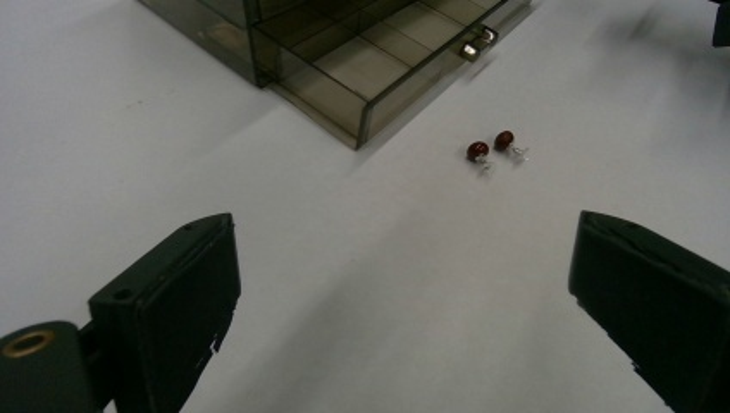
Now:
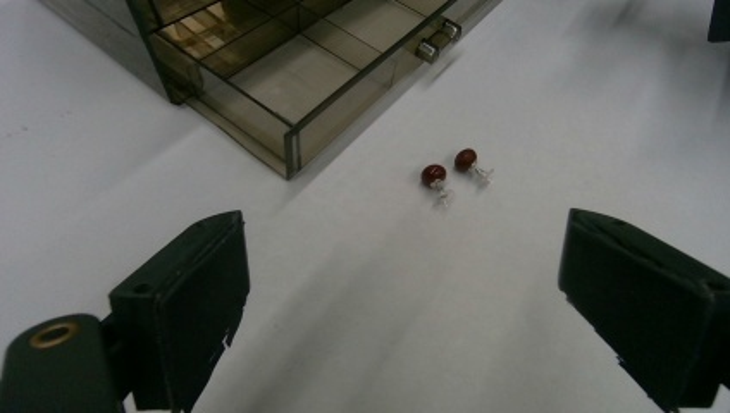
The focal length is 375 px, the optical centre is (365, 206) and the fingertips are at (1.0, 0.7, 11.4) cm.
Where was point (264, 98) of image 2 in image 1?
[342, 79]
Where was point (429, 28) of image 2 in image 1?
[470, 34]
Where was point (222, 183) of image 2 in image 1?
[301, 151]
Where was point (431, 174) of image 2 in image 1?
[475, 149]
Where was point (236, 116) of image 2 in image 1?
[310, 98]
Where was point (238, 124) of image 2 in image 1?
[312, 105]
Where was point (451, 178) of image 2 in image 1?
[493, 154]
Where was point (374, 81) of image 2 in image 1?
[424, 75]
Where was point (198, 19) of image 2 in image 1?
[283, 20]
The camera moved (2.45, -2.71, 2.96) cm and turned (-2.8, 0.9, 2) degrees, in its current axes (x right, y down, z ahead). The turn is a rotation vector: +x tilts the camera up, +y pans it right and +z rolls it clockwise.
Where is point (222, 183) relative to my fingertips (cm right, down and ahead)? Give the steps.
Match in image 1: (301, 151)
Lens distortion: small
With the camera's turn undone = (301, 151) rotated by (2.8, -0.9, -2) degrees = (292, 134)
Shift in x = 292 - 222 = 70 px
Pixels from centre = 292 - 365 = -73 px
Depth = (focal length * move right - pixels from centre * move ahead) / shift = (375 * 2.45 - (-73) * 2.96) / 70 = (918.75 - (-216.08)) / 70 = 1134.83 / 70 = 16.2 cm
Right of the camera = (x - centre x) * depth / focal length = (222 - 365) * 16.2 / 375 = -6.2 cm
Down from the camera = (y - centre y) * depth / focal length = (183 - 206) * 16.2 / 375 = -1.0 cm
Offset = (right, down, depth) - fingertips = (-6.2, -1.0, 16.2) - (1.0, 0.7, 11.4) = (-7.2, -1.7, 4.8) cm
Between the fingers? no
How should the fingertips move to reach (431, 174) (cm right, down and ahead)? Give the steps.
Match in image 1: (475, 149)
Lens distortion: small
With the camera's turn undone = (475, 149) rotated by (2.8, -0.9, -2) degrees = (467, 127)
Shift in y = 127 - 174 = -47 px
Pixels from centre = 127 - 206 = -79 px
Depth = (focal length * move down - pixels from centre * move ahead) / shift = (375 * (-2.71) - (-79) * 2.96) / (-47) = (-1016.25 - (-233.84)) / (-47) = -782.41 / (-47) = 16.6 cm
Right of the camera = (x - centre x) * depth / focal length = (431 - 365) * 16.6 / 375 = 2.9 cm
Down from the camera = (y - centre y) * depth / focal length = (174 - 206) * 16.6 / 375 = -1.4 cm
Offset = (right, down, depth) - fingertips = (2.9, -1.4, 16.6) - (1.0, 0.7, 11.4) = (1.9, -2.1, 5.2) cm
Between the fingers? no
